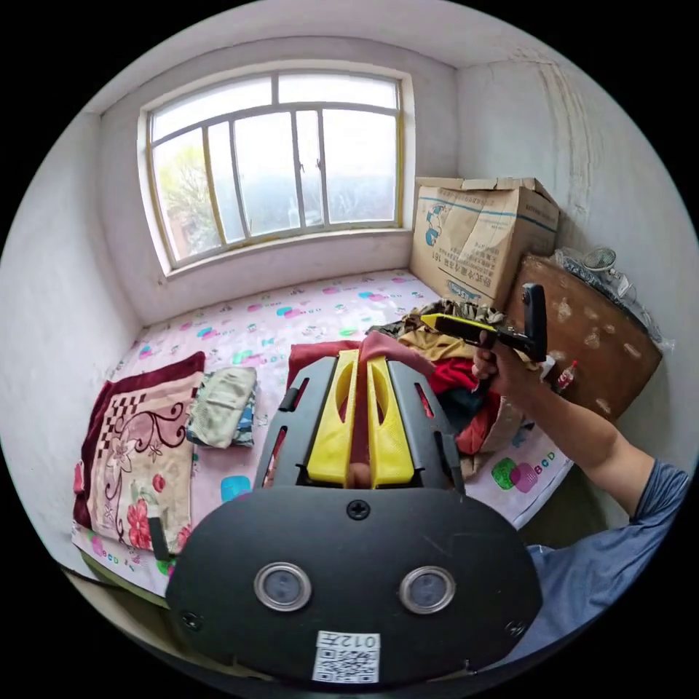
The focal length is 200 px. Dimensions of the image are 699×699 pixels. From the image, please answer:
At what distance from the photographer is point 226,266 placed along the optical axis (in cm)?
152.8

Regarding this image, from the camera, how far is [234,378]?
2.787 feet

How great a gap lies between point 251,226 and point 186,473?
6.457ft

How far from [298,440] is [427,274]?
1.946 metres

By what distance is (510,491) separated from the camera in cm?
53.3

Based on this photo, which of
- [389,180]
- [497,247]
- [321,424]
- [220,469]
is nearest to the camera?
[321,424]

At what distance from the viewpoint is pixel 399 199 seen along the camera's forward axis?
174.9cm

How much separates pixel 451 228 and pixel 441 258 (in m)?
0.256

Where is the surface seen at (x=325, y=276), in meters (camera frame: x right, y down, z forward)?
(-0.257, -0.772, 1.903)

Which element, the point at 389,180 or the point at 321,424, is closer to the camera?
the point at 321,424

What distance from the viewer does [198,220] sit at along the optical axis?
130.9cm

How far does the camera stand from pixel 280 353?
3.798 ft

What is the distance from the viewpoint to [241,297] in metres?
1.759

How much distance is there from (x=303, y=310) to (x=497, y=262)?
1.379 m

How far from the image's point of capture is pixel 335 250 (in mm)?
1766

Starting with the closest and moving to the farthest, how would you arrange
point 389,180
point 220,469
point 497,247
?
1. point 220,469
2. point 497,247
3. point 389,180

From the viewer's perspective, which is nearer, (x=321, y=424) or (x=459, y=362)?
(x=321, y=424)

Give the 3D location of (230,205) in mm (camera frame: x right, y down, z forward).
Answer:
(-1086, -1341, 1346)

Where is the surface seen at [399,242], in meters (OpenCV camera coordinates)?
(0.486, -1.139, 1.859)

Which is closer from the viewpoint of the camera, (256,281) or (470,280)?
(470,280)

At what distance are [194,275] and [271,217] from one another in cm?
89.1

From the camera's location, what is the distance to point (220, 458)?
68.6 cm

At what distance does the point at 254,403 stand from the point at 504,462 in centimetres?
109.1
